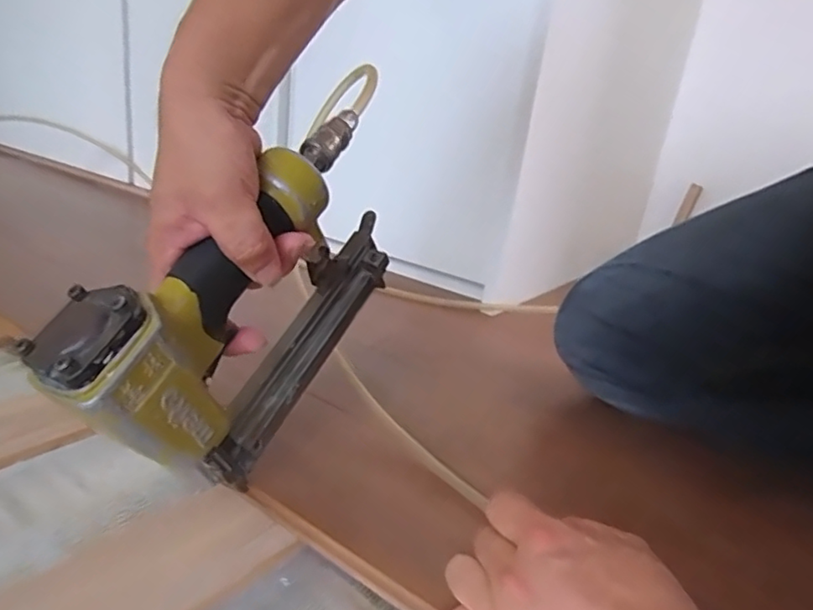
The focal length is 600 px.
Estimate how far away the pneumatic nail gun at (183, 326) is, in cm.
38.8
